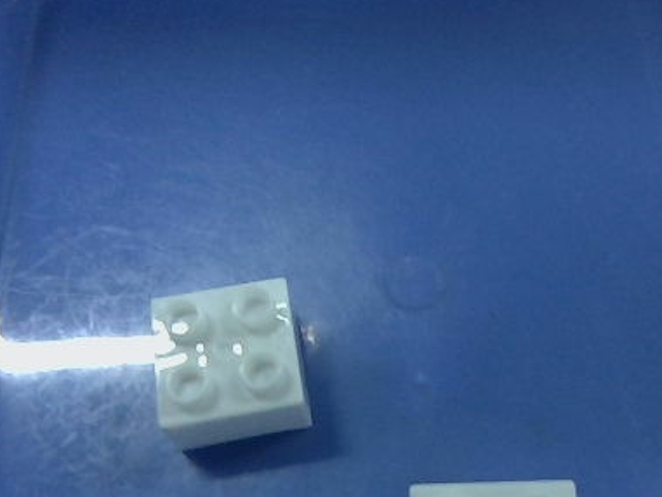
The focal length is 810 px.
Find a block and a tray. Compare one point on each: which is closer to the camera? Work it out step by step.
Block: at (230, 376), depth ≈ 18.4 cm
Tray: at (574, 150), depth ≈ 23.6 cm
Comparison: 18.4 < 23.6
Answer: block
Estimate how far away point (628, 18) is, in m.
0.26
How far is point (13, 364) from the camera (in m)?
0.20
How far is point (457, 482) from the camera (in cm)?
19.5
